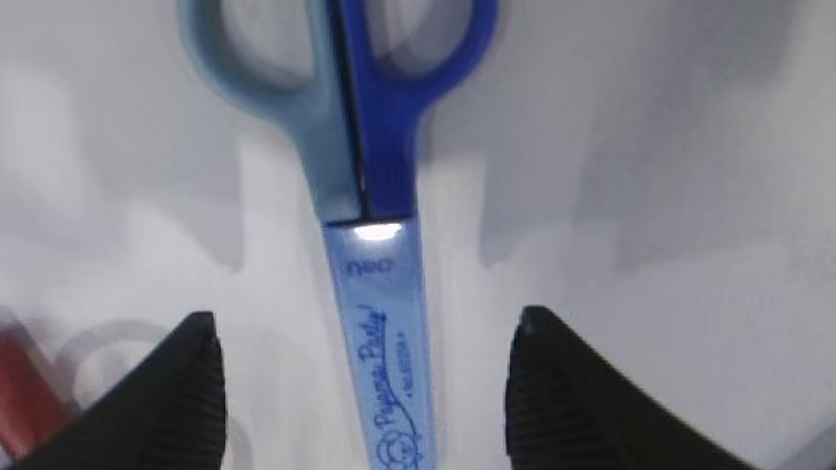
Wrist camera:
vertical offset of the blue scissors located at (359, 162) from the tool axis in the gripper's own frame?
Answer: Shift 22 mm up.
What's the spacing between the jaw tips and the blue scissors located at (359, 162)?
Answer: Around 30 mm, I'd say.
